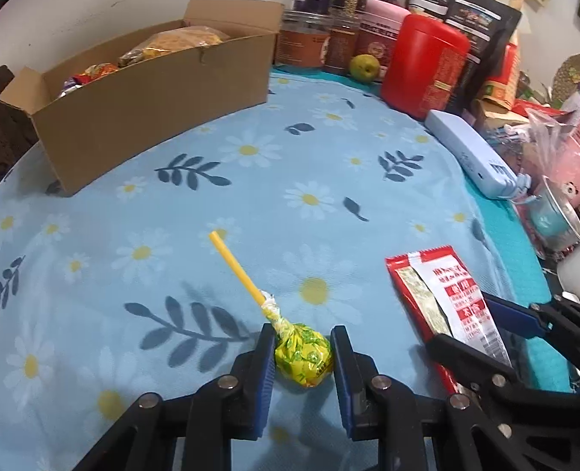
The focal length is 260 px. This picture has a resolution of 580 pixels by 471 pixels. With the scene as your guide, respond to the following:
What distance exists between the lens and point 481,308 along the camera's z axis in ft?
0.410

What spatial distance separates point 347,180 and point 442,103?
0.781 feet

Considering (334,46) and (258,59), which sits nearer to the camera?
(258,59)

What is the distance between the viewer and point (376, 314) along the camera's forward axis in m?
0.132

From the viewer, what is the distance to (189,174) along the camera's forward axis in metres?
0.182

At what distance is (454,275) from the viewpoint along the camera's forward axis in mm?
143

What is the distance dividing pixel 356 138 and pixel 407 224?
0.356 feet

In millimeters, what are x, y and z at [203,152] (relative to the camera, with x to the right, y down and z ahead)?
(-70, -69, 200)

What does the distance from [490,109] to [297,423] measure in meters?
0.448

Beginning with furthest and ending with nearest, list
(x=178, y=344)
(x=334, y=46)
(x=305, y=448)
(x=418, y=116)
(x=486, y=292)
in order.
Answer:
(x=334, y=46) → (x=418, y=116) → (x=486, y=292) → (x=178, y=344) → (x=305, y=448)

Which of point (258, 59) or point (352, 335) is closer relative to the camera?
point (352, 335)

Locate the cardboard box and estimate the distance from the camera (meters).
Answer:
(153, 99), 0.169 meters

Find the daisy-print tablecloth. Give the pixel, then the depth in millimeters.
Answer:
(311, 154), 210 millimeters

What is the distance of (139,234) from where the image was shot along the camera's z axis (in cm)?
14.5

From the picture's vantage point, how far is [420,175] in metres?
0.215

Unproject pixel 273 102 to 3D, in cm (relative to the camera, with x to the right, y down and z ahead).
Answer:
(-2.0, -15.2, 27.0)

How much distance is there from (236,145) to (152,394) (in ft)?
0.628

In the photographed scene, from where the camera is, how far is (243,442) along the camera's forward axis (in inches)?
3.40

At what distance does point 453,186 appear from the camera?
20.6cm

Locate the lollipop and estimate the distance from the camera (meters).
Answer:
(303, 353), 0.094 meters
